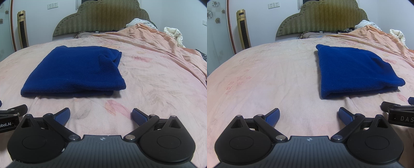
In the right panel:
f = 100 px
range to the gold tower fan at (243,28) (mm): 846
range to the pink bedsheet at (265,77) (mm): 242
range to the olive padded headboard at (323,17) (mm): 1260
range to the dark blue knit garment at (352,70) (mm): 202
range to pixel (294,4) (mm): 1068
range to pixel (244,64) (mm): 341
